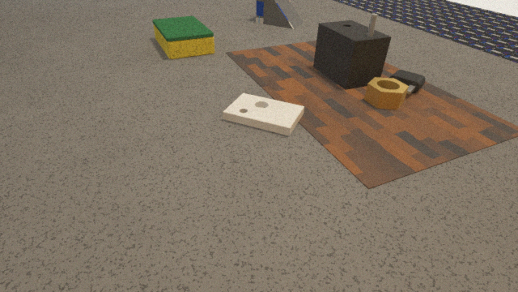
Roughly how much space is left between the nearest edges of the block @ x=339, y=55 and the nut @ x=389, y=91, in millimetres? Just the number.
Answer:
18
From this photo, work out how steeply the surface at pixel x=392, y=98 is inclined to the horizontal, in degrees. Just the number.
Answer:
90
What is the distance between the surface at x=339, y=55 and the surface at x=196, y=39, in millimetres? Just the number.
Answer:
207
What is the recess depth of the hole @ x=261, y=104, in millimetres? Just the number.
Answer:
7
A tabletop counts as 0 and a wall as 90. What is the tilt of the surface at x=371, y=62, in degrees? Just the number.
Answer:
90
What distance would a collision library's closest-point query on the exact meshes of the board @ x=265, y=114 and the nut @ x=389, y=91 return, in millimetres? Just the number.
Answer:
82
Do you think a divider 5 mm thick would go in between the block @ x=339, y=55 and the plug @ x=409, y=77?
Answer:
Yes
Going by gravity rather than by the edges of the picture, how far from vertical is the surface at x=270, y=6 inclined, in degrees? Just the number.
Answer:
0
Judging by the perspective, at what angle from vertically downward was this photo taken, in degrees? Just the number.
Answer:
54
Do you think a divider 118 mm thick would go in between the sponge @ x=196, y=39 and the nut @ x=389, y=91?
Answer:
Yes
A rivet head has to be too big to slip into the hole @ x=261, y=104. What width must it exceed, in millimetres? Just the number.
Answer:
15
